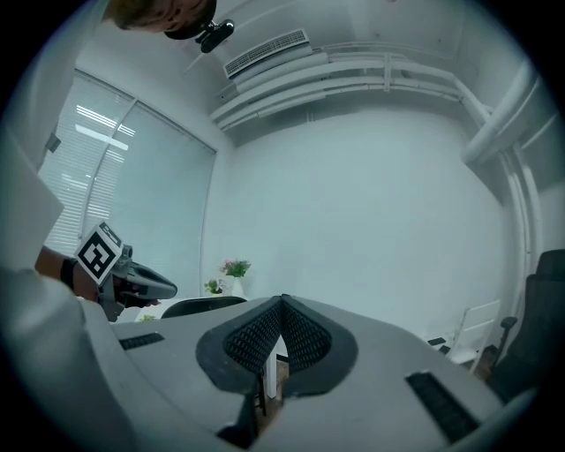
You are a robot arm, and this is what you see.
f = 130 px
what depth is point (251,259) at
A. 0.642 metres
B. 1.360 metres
B
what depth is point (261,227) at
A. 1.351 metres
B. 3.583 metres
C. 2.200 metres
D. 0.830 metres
A
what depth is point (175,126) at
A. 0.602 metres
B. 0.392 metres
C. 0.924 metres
C
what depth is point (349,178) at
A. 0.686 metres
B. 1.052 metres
B
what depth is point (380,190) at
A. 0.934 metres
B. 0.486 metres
A
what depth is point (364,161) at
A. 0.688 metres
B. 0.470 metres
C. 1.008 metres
C
